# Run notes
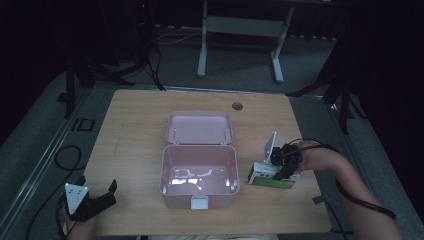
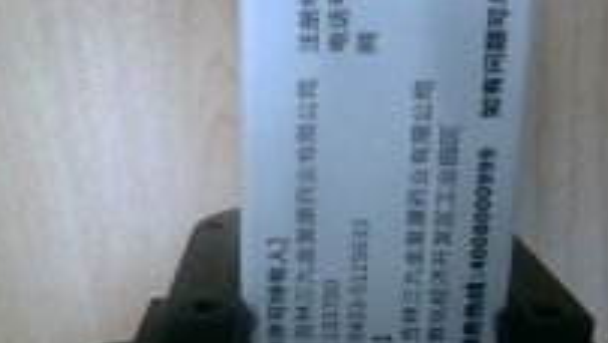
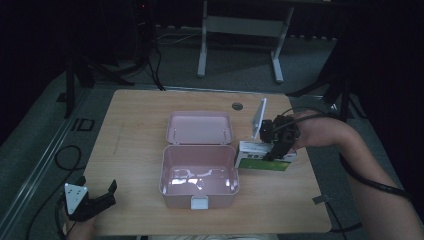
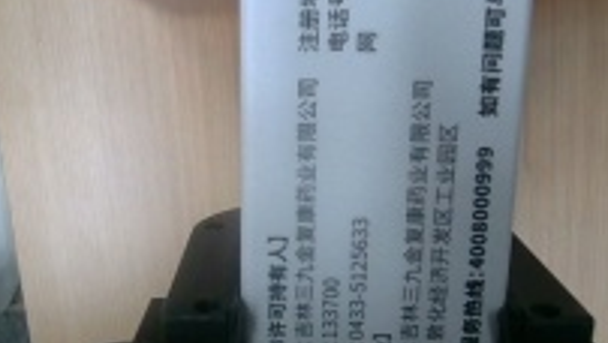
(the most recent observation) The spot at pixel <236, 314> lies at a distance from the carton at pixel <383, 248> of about 2 cm.
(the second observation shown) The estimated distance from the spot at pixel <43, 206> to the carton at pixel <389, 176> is 14 cm.
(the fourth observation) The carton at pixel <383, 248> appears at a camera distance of 8 cm.
